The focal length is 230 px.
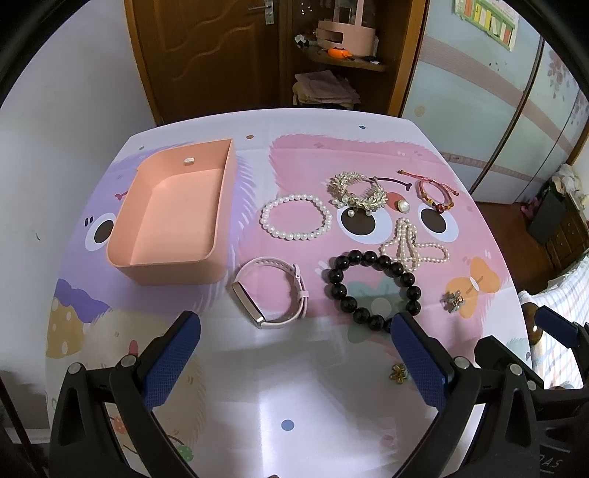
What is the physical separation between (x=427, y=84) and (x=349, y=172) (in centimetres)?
73.7

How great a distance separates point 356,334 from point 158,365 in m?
0.17

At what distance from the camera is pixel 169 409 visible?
0.466 feet

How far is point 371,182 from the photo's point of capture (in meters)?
0.29

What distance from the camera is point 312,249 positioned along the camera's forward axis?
232 mm

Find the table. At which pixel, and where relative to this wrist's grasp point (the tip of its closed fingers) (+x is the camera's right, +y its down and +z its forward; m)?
[295,405], offset (0.002, 0.092, 0.023)

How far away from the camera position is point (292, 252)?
23.0cm

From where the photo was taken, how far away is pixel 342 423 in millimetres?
144

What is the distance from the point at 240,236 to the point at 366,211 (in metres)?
0.15

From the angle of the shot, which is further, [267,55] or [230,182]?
[267,55]

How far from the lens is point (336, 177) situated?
10.98 inches

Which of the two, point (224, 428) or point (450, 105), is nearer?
point (224, 428)

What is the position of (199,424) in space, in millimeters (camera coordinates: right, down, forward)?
(-80, 149, 138)

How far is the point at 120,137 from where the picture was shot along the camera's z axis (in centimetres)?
81.3

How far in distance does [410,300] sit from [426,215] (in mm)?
134

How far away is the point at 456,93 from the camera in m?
0.58

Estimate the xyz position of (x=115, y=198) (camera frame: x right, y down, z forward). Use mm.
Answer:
(-286, -84, 276)

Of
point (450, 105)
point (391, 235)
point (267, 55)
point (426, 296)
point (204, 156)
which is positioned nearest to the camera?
point (426, 296)
